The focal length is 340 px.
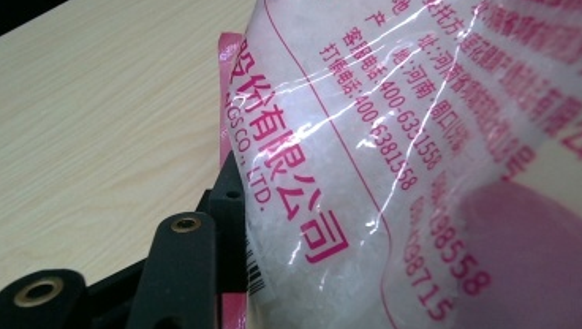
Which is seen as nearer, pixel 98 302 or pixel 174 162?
pixel 98 302

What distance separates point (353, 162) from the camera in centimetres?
8.8

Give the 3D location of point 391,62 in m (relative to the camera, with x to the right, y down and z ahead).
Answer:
(0.029, -0.029, 0.098)

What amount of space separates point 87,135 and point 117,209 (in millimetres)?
80

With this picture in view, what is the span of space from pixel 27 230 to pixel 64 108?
0.109 m

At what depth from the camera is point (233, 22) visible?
27.8 centimetres

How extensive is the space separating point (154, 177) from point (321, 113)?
0.440 ft

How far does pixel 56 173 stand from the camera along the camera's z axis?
22.1cm

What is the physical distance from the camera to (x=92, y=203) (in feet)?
0.643

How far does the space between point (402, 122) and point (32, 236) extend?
0.685 ft

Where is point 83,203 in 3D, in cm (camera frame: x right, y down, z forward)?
(-12.0, 2.2, 19.8)

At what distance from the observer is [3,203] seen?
216 millimetres

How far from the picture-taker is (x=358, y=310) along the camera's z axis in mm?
70

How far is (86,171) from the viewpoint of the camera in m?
0.214

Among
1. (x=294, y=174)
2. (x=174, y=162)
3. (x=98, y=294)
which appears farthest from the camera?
(x=174, y=162)

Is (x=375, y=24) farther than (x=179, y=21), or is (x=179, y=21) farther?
(x=179, y=21)

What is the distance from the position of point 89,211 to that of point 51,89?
0.158m

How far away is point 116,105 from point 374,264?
9.31 inches

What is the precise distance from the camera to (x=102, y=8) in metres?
0.370

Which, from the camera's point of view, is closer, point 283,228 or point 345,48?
point 283,228

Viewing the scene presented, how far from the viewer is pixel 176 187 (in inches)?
7.34

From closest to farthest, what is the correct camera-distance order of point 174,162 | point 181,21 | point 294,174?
point 294,174, point 174,162, point 181,21

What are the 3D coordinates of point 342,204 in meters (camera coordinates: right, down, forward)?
(0.012, 0.010, 0.083)
